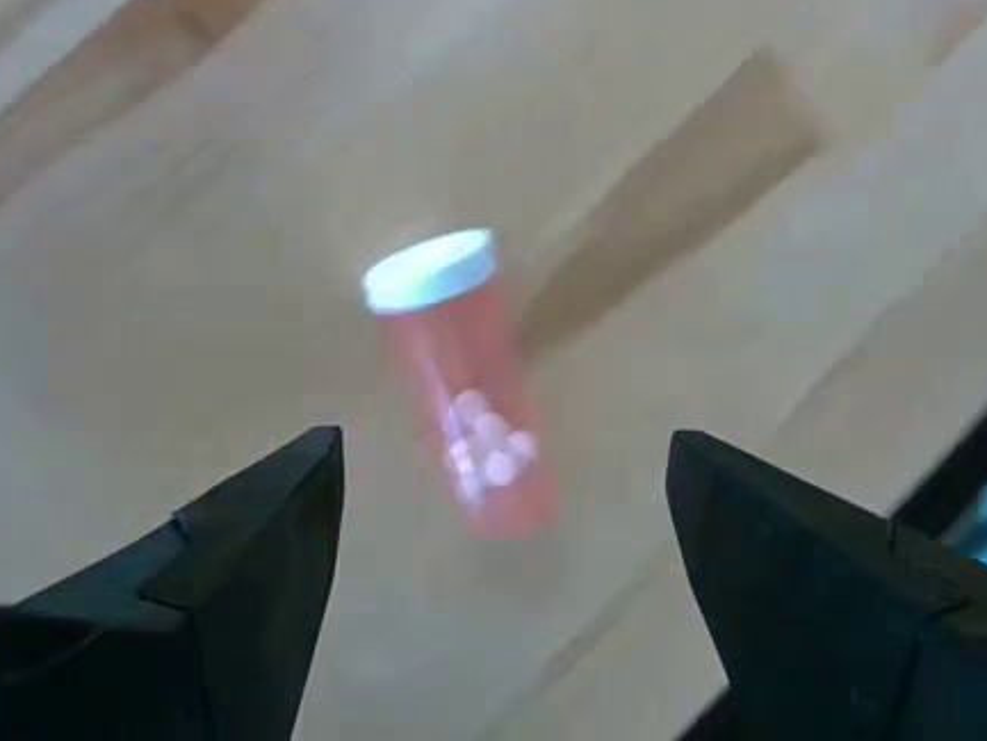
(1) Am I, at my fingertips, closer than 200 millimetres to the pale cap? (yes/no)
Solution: yes
